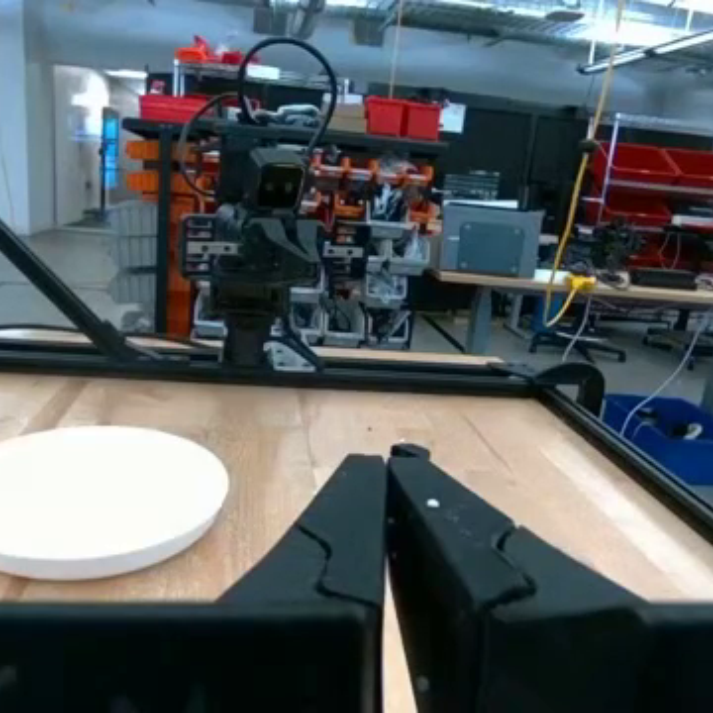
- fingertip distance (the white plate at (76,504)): 39.1 cm
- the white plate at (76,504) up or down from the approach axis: down
